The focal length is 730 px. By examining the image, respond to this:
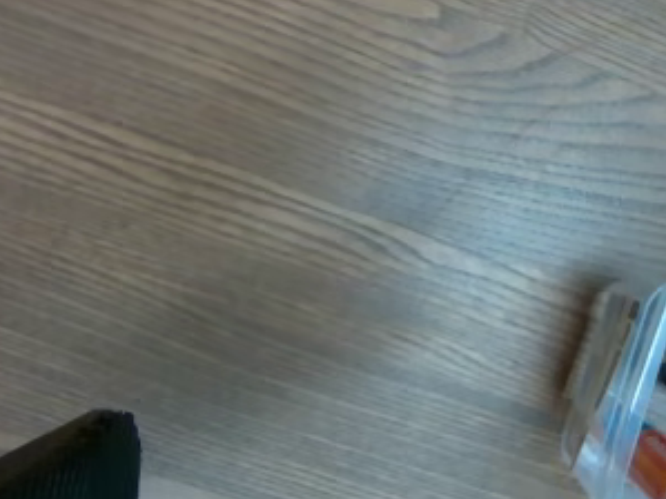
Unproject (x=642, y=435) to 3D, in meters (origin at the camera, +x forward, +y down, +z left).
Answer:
(0.314, 0.085, -0.140)

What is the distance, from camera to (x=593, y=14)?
1.260 ft

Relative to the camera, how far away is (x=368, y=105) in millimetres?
390

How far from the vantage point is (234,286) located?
1.298 feet

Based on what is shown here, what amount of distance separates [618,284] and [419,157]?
5.24 inches

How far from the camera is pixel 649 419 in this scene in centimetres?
39.2

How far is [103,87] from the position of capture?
15.49 inches

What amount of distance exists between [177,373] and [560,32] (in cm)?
27.5

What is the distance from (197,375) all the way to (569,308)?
200mm

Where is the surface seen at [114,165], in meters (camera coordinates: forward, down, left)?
(0.395, -0.043, 0.108)

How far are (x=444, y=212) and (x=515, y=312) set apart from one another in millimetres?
68

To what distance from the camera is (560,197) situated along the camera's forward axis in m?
0.39

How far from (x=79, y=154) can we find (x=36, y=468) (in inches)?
13.11

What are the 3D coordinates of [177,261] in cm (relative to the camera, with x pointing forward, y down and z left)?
(39.6, 0.6, 7.7)

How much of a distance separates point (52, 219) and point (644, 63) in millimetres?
327

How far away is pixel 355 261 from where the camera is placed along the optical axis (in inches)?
15.48

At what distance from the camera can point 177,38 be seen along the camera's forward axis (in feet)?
1.28

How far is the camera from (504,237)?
0.39 metres
